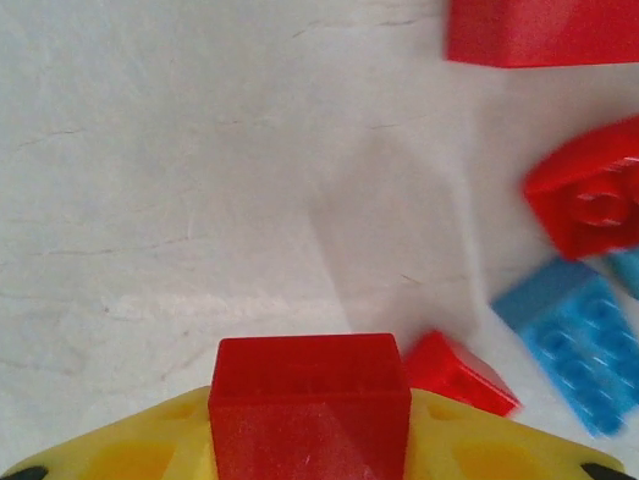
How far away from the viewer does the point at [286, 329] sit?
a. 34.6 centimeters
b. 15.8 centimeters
b
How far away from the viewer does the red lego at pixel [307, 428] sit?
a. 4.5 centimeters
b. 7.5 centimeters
b
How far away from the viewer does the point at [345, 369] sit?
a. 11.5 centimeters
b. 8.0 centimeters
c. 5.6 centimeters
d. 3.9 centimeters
b
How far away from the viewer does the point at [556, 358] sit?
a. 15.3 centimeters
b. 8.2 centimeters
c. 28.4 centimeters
a
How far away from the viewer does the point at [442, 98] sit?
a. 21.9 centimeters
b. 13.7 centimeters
b
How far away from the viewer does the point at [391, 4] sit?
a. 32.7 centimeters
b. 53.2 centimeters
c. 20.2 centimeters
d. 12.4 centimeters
d
